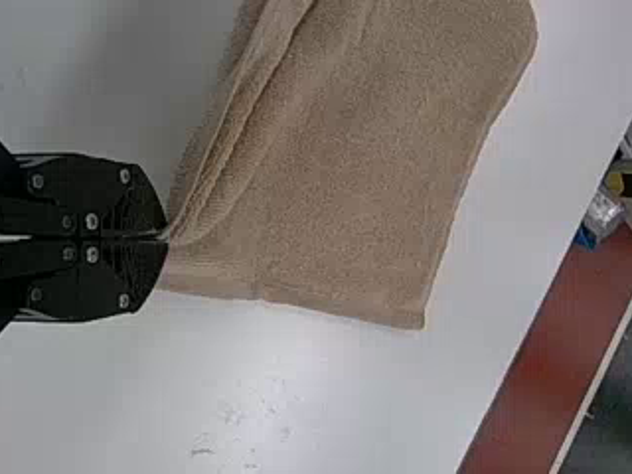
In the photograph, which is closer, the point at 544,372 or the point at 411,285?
the point at 411,285

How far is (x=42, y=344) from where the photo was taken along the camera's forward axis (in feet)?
0.785

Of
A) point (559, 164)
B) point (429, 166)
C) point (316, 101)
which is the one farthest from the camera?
point (559, 164)

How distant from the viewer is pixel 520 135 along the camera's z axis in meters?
0.423

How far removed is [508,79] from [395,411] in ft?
1.040

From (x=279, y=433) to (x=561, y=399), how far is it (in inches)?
100.80

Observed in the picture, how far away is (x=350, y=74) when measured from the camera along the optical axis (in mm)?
296

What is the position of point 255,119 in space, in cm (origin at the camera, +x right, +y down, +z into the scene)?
(-3.7, -7.2, 26.1)

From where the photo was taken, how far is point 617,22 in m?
0.469

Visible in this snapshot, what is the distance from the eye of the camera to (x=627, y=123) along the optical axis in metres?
0.517

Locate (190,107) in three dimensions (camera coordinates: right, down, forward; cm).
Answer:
(-7.6, -7.9, 25.9)

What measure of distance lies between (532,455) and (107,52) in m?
2.762

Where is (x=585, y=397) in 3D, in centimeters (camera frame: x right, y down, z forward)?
(157.9, 94.4, 251.5)

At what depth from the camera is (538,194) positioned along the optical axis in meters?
0.458

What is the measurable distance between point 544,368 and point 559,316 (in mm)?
276

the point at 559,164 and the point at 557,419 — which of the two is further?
the point at 557,419

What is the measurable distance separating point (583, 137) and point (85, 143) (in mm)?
495

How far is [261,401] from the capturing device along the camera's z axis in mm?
327

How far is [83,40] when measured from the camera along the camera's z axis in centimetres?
22.2

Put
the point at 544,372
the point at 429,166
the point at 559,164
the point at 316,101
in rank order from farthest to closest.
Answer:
the point at 544,372
the point at 559,164
the point at 429,166
the point at 316,101

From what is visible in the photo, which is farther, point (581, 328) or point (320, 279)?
point (581, 328)

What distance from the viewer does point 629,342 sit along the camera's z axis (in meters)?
2.670

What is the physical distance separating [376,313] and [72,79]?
0.885ft
